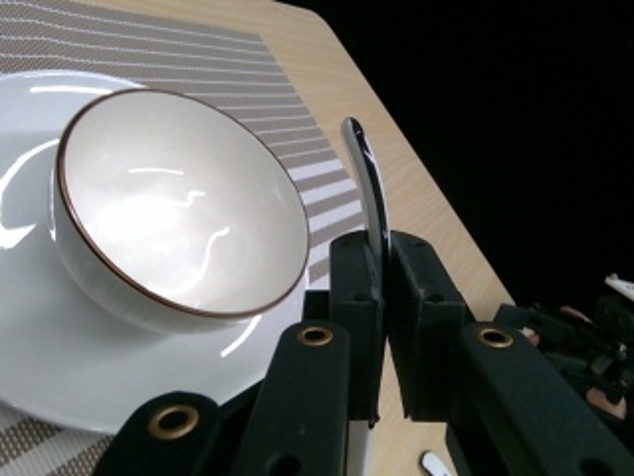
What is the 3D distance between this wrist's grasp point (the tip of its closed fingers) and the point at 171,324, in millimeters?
95

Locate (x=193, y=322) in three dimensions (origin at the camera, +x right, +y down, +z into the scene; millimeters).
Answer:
(-47, 32, 167)

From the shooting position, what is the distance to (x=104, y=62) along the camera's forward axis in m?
0.286

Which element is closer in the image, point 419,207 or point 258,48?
point 258,48

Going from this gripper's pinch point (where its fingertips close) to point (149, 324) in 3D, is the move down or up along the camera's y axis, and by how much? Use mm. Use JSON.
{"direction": "down", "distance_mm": 26}

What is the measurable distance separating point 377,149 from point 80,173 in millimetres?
347

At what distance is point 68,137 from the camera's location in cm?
16.5

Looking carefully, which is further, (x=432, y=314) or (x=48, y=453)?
(x=48, y=453)

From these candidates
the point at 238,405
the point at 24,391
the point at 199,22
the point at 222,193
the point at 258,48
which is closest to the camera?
the point at 238,405

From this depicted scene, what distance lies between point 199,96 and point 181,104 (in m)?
0.125

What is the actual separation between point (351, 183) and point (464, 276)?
0.174 meters

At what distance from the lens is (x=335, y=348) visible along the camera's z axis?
6.7cm

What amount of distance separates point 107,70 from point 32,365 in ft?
0.646

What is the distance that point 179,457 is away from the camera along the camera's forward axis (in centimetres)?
5.0

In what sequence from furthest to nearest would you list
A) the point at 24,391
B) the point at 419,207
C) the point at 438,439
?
1. the point at 419,207
2. the point at 438,439
3. the point at 24,391

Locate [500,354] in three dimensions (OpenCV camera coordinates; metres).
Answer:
(0.028, 0.018, 0.064)

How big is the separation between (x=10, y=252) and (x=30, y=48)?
0.135 m

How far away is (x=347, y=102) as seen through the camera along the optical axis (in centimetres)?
49.2

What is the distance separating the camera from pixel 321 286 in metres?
0.316

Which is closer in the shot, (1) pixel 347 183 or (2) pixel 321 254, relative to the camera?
(2) pixel 321 254

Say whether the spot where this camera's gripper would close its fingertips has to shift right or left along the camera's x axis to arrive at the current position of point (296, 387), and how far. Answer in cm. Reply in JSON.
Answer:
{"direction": "left", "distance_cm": 1.8}

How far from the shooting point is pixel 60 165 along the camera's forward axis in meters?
0.156

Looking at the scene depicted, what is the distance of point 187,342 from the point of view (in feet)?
0.733

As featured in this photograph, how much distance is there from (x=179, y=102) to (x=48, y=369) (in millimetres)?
131

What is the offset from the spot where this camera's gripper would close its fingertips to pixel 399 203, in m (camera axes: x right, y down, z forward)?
(0.073, -0.045, 0.343)

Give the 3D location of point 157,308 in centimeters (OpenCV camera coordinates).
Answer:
(-5.7, 2.5, 15.8)

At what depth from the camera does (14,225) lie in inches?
7.85
